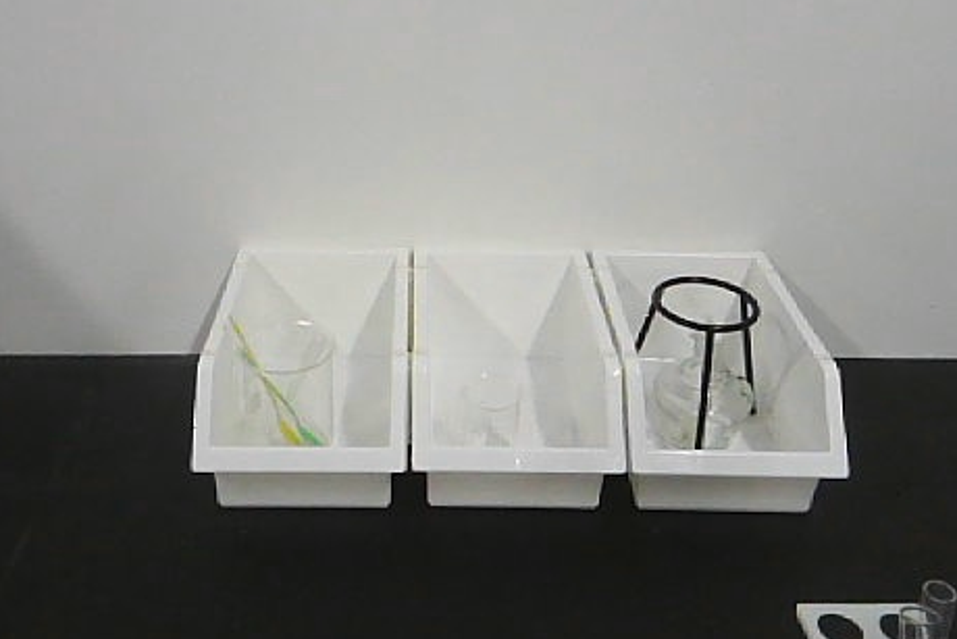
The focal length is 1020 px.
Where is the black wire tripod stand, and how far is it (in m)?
(697, 277), 0.910 m
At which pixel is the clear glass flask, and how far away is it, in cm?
(677, 400), 87.5 cm
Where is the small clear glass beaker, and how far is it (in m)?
(489, 411), 0.875 m
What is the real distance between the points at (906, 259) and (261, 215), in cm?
58.0
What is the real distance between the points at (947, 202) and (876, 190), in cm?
6.3
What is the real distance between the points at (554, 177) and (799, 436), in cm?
28.8
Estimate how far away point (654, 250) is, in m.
0.911
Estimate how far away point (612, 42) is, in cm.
84.3
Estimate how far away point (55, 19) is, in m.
0.844
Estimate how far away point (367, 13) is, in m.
0.837
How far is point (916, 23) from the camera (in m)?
0.839
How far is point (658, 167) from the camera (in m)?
0.882
